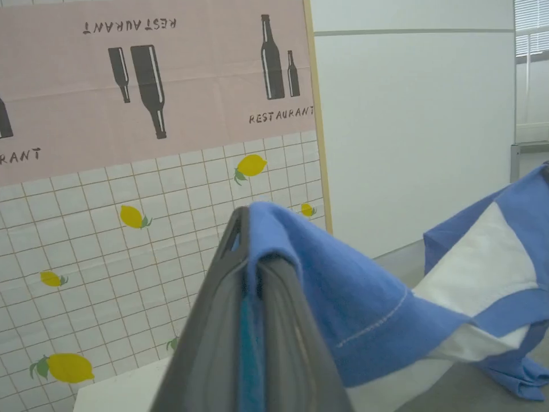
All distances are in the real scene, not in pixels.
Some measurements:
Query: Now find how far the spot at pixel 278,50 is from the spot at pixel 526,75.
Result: Approx. 1.518 meters
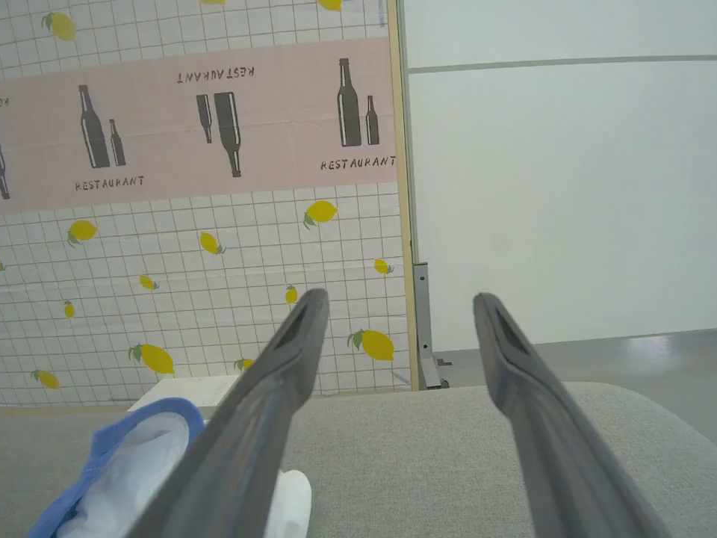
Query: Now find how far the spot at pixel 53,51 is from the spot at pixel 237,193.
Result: Approx. 0.498 meters
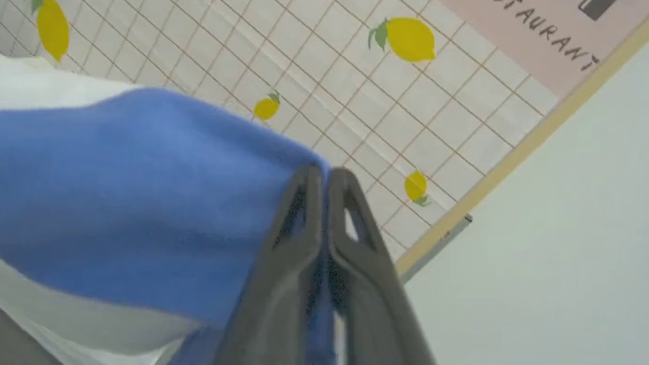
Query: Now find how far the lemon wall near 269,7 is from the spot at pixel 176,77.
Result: Approx. 0.185 meters
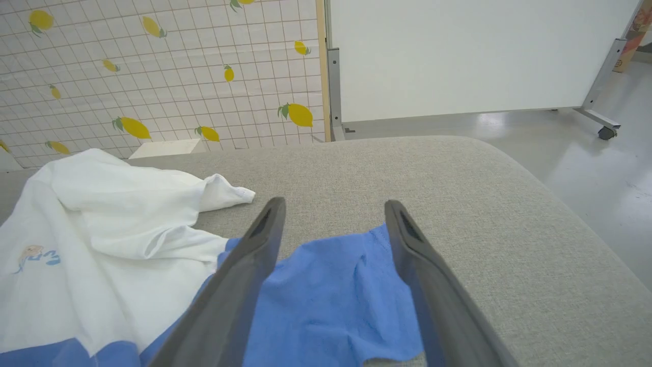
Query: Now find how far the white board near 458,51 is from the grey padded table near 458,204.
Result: Approx. 0.879 meters
